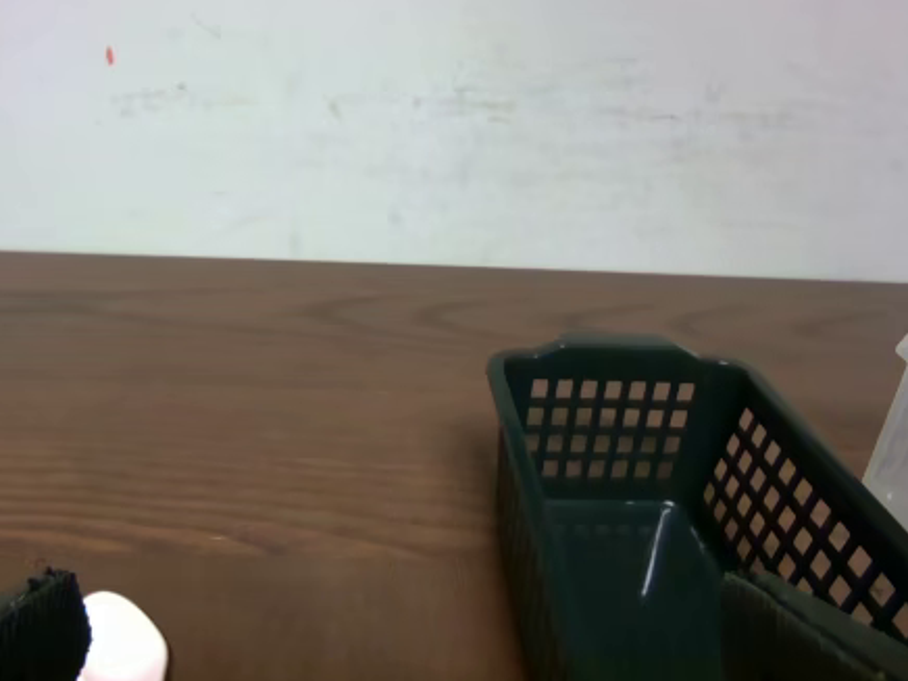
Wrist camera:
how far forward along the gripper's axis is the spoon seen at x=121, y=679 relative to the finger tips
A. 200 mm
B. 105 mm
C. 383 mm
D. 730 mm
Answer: B. 105 mm
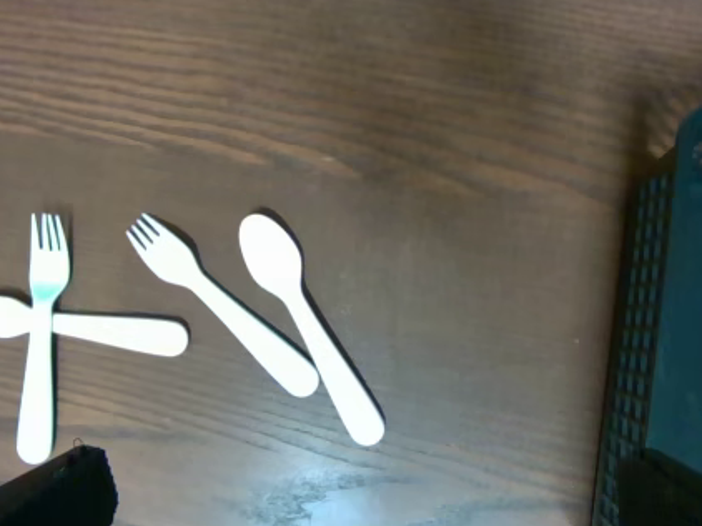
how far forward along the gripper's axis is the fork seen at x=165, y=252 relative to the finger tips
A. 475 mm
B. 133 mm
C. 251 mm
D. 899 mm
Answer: C. 251 mm
